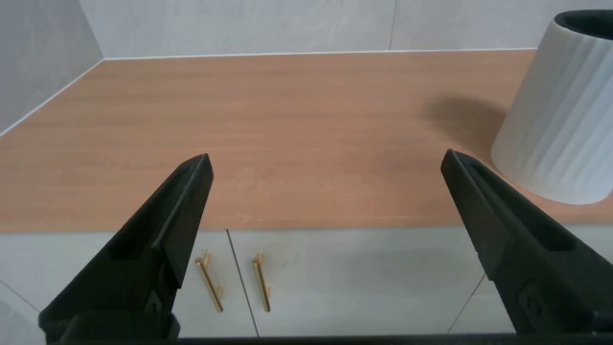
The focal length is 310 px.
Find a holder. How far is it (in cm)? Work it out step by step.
Pixel: (561, 114)
Edge pixels: (551, 21), (551, 199)
Size in pixels = 199 − 21 = 178 px
Real size ≈ 21.4 cm
Depth = focal length × real size / size in pixels = 310 × 21.4 / 178 = 37.3 cm
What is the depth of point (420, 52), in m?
0.82
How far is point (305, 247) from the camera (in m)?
0.42
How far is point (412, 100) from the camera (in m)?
0.62
